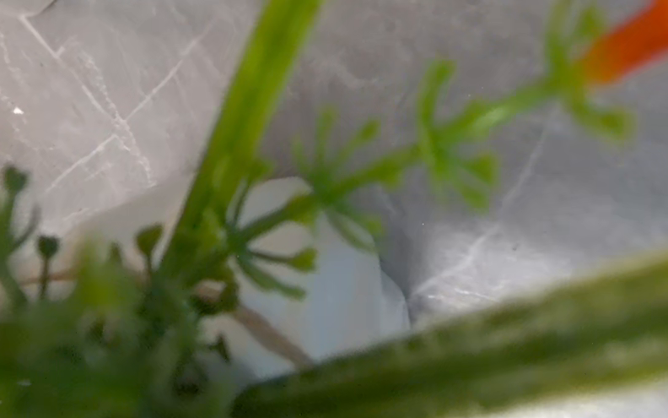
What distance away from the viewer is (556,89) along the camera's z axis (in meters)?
0.14

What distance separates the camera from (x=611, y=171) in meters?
0.15

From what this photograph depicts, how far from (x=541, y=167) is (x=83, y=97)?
0.451 feet

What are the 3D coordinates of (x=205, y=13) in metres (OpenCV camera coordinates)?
(-0.036, -0.053, 0.163)

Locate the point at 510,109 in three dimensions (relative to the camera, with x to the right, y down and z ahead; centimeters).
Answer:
(4.8, -2.5, 14.8)

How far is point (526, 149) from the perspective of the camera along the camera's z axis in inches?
5.90

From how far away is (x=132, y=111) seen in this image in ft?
0.57

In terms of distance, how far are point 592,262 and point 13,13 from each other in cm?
17.7

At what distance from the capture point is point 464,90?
150 mm

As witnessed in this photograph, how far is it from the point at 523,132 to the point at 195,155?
96 millimetres

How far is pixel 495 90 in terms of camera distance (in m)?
0.15

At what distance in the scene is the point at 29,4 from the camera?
165 mm

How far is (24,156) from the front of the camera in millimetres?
187

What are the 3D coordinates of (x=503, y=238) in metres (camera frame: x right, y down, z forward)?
(0.048, 0.007, 0.157)

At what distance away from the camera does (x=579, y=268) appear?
0.503ft
